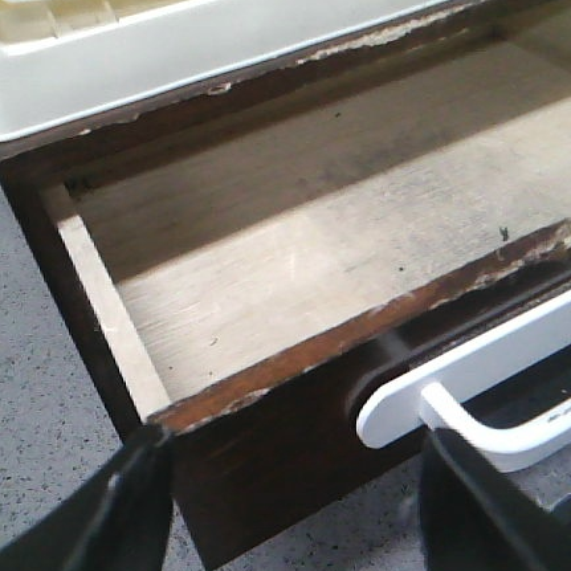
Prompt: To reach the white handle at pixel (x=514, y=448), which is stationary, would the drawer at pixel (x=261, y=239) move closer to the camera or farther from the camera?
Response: Closer

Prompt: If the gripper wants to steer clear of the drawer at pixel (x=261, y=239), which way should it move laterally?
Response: Right

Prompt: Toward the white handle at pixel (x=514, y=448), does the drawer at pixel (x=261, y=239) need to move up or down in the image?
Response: Down

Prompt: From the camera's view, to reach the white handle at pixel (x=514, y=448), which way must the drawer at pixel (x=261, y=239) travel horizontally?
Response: Right

